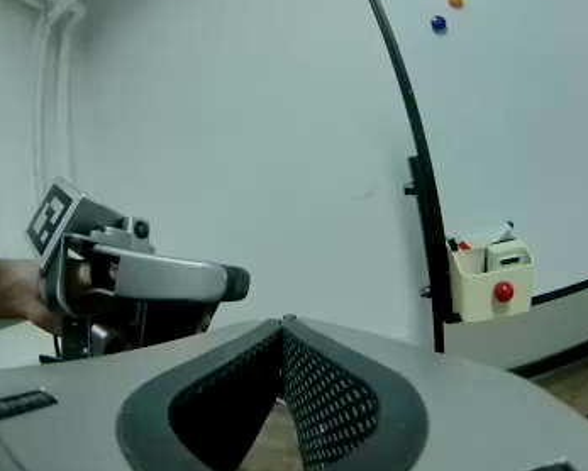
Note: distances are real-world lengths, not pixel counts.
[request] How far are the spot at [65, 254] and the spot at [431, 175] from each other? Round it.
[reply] 50 cm
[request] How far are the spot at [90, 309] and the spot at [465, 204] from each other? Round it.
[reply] 52 cm
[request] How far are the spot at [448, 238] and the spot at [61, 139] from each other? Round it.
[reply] 199 cm
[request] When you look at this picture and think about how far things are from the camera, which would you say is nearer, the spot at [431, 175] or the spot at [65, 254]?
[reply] the spot at [65, 254]
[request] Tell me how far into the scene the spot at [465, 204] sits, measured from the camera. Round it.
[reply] 40 cm
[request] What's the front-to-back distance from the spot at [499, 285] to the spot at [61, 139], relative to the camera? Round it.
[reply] 87 cm
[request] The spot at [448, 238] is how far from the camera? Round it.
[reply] 42 cm
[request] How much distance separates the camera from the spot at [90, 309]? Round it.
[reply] 18 cm
